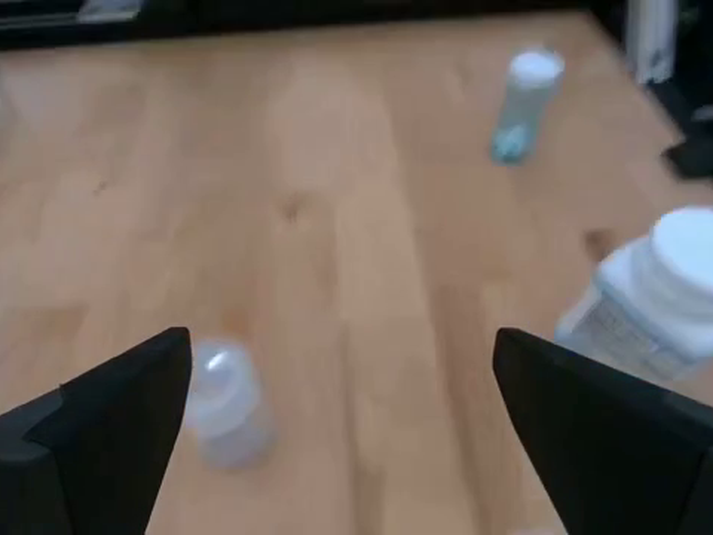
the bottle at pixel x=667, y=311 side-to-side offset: right by 121 mm
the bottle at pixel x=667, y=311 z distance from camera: 169 mm
